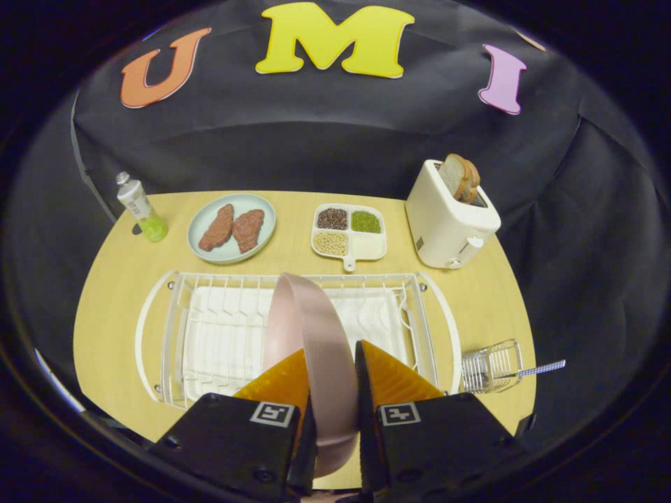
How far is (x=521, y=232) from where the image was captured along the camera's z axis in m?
0.719

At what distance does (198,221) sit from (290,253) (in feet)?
0.860

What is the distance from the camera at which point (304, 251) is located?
45.6cm

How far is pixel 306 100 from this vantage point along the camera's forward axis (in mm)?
409

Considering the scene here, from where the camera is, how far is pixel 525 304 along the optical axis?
661mm

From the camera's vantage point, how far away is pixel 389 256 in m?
0.465

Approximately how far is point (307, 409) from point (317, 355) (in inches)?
1.20

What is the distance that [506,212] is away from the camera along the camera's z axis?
0.702 metres

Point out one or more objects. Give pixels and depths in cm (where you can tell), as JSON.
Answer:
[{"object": "spoon", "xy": [542, 368]}, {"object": "small wire basket", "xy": [491, 367]}, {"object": "white dish rack", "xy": [168, 328], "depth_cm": 26.5}, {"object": "pink plate", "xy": [314, 335], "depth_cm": 10.0}, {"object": "toaster", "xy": [446, 220], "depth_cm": 35.2}]

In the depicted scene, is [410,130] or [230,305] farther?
[410,130]

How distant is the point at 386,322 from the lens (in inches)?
14.16

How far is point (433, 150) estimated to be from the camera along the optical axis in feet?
1.737

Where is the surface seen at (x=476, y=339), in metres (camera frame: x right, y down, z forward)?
(0.271, 0.193, 0.340)

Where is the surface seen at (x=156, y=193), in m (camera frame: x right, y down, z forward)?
(-0.635, -0.242, 0.579)

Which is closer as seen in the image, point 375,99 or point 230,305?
point 230,305

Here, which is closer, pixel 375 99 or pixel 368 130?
pixel 375 99

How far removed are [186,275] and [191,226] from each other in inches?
7.54

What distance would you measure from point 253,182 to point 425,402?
2.246 feet
